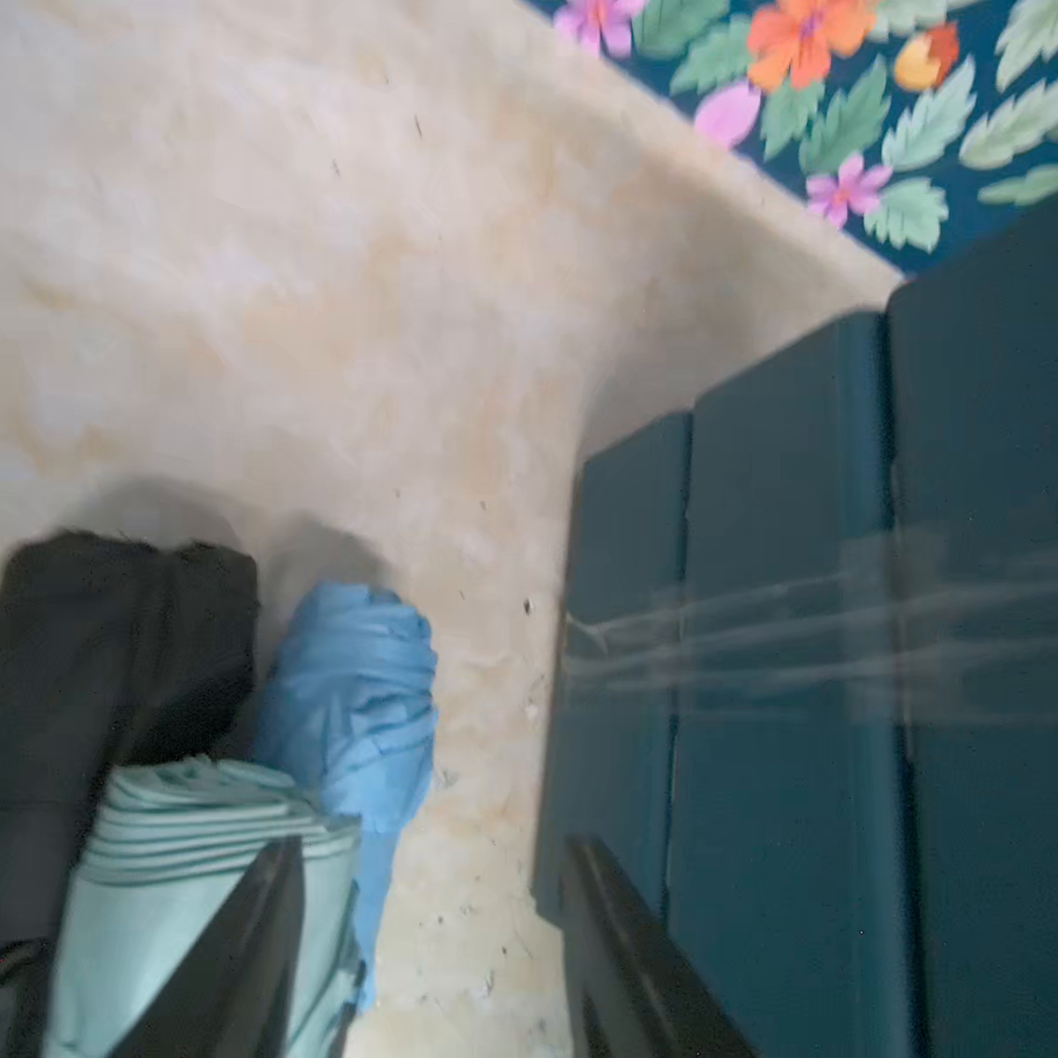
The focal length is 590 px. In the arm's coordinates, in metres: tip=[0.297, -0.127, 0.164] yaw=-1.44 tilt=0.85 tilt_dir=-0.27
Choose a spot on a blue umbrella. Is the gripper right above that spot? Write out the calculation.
Blue umbrella: at (357, 698)
Going straight down, the gripper lands at: (337, 813)
Gap right in the picture ≈ 0.013 m
Gap up in the picture ≈ 0.029 m
Picture right, in the arm's axes = (cos(yaw), sin(yaw)) = (cos(-1.44), sin(-1.44)) = (0.130, -0.991)
Picture up, in the arm's axes = (-sin(yaw), cos(yaw)) = (0.991, 0.130)
Move = gap right × picture right + gap up × picture up = 0.013 × (0.130, -0.991) + 0.029 × (0.991, 0.130) = (0.030, -0.009) m
Target = tip + move = (0.297, -0.127) + (0.030, -0.009) = (0.327, -0.136) m
Length of the move = √(0.030² + (-0.009)²) = 0.031 m
Lined up (within 0.02 m)? 0.031 ≥ 0.02, so no
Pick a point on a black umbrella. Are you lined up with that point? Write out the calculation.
Black umbrella: at (101, 676)
Going straight down, the gripper lands at: (337, 813)
Gap right in the picture ≈ -0.062 m
Gap up in the picture ≈ 0.033 m
Picture right, in the arm's axes = (cos(yaw), sin(yaw)) = (cos(-1.44), sin(-1.44)) = (0.130, -0.991)
Picture up, in the arm's axes = (-sin(yaw), cos(yaw)) = (0.991, 0.130)
Move = gap right × picture right + gap up × picture up = -0.062 × (0.130, -0.991) + 0.033 × (0.991, 0.130) = (0.025, 0.066) m
Target = tip + move = (0.297, -0.127) + (0.025, 0.066) = (0.322, -0.061) m
Length of the move = √(0.025² + 0.066²) = 0.071 m
Lined up (within 0.02 m)? 0.071 ≥ 0.02, so no
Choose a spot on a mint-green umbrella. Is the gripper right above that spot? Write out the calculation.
Mint-green umbrella: at (189, 870)
Going straight down, the gripper lands at: (337, 813)
Gap right in the picture ≈ -0.035 m
Gap up in the picture ≈ -0.011 m
Picture right, in the arm's axes = (cos(yaw), sin(yaw)) = (cos(-1.44), sin(-1.44)) = (0.130, -0.991)
Picture up, in the arm's axes = (-sin(yaw), cos(yaw)) = (0.991, 0.130)
Move = gap right × picture right + gap up × picture up = -0.035 × (0.130, -0.991) + (-0.011) × (0.991, 0.130) = (-0.015, 0.033) m
Target = tip + move = (0.297, -0.127) + (-0.015, 0.033) = (0.282, -0.094) m
Length of the move = √((-0.015)² + 0.033²) = 0.036 m
Lined up (within 0.02 m)? 0.036 ≥ 0.02, so no
